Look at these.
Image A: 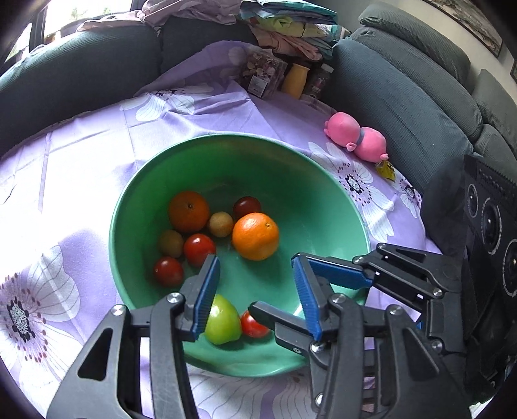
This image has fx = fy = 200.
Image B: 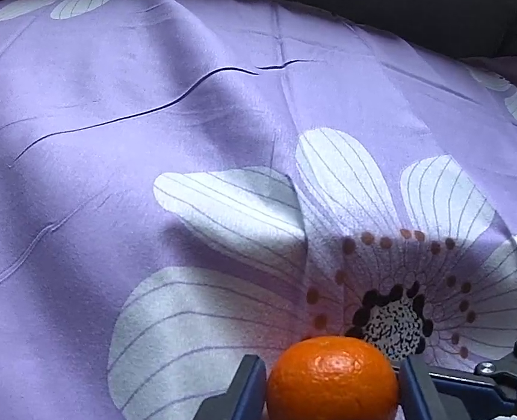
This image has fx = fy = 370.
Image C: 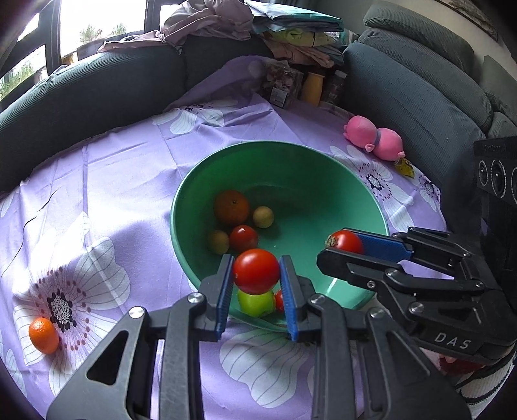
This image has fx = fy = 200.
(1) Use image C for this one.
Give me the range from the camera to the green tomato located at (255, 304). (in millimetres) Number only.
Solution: 158
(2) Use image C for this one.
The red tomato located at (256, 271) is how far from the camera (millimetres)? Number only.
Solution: 104
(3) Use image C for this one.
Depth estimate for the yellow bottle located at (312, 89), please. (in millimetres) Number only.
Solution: 560
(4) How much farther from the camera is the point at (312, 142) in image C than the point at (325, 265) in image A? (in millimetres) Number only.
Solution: 283
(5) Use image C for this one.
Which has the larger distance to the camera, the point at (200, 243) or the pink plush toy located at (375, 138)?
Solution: pink plush toy located at (375, 138)
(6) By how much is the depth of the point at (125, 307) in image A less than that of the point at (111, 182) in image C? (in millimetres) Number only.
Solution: 185
